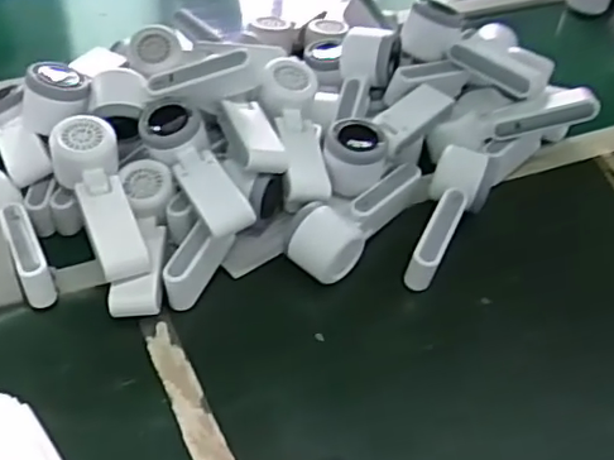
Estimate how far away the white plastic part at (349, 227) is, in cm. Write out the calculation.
Edges: (413, 164), (311, 276)
True size: about 14.2 cm
Apparent size = sqrt((413 - 311)^2 + (276 - 164)^2) = 151 px
Focal length: about 710 px
Distance from the camera = focal length * true size / apparent size = 710 * 14.2 / 151 = 66.8 cm
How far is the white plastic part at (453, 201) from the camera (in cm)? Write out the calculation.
Edges: (461, 146), (420, 292)
True size: about 14.0 cm
Apparent size = sqrt((461 - 420)^2 + (292 - 146)^2) = 152 px
Distance from the camera = focal length * true size / apparent size = 710 * 14.0 / 152 = 65.4 cm
